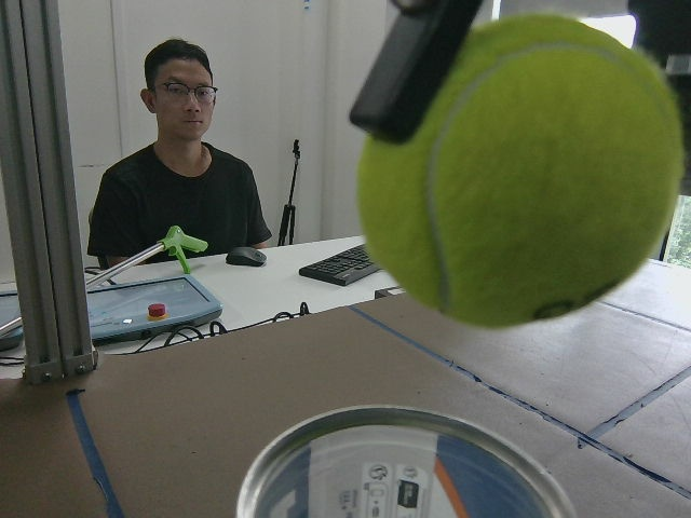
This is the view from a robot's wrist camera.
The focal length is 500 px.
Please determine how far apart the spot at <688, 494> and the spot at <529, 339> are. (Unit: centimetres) 30.6
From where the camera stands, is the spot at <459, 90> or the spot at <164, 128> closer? spot at <459, 90>
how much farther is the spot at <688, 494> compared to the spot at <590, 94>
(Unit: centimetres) 27.1
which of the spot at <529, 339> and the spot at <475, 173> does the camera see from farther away spot at <529, 339>
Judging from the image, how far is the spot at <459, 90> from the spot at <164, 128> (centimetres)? 134.8
